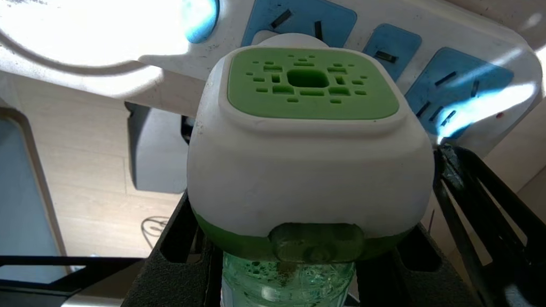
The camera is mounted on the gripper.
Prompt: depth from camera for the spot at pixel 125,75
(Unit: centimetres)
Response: 17.5 centimetres from the camera.

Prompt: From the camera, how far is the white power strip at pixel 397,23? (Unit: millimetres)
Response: Close to 154 millimetres.

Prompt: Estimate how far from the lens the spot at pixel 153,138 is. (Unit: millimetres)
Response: Approximately 848 millimetres.

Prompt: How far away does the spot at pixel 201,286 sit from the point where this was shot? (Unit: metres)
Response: 0.079 metres, roughly.

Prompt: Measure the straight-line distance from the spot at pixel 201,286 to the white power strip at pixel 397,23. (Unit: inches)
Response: Roughly 5.3 inches in a straight line.

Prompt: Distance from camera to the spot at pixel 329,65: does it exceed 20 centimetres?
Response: no

